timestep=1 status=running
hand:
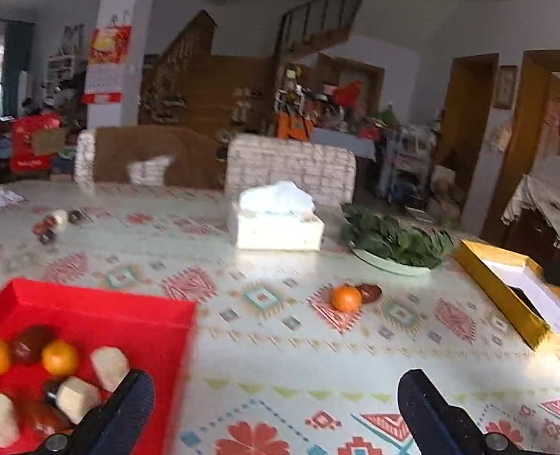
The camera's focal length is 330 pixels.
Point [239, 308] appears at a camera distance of 37 cm.
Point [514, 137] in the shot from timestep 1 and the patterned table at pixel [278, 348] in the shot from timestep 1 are 306 cm apart.
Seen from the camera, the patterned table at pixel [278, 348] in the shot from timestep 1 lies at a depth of 32 cm.
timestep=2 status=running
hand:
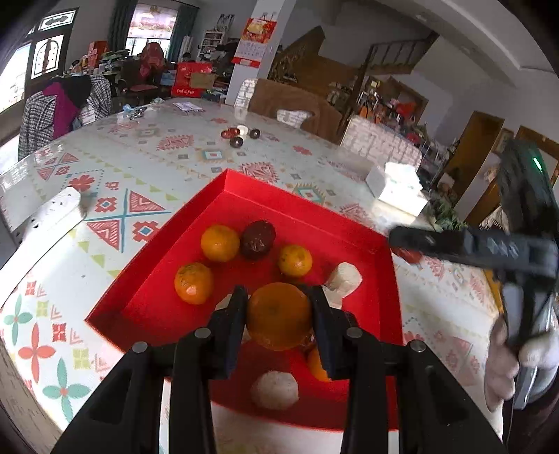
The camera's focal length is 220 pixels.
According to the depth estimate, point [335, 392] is 14 cm from the camera.
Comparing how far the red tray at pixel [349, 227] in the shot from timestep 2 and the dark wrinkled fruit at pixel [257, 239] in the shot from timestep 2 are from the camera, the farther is the red tray.
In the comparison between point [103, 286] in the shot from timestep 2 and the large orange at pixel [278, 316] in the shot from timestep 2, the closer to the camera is the large orange at pixel [278, 316] in the shot from timestep 2.
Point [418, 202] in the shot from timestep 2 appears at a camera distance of 43 cm.
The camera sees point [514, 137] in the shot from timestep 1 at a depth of 232 cm.
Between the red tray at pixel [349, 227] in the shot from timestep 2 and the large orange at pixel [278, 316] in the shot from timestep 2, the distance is 20 cm.
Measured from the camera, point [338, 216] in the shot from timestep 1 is 75 cm away.
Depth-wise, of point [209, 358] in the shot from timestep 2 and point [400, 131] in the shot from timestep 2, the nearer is point [209, 358] in the shot from timestep 2.
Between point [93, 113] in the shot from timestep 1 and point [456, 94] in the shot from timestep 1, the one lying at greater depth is point [456, 94] in the shot from timestep 1.
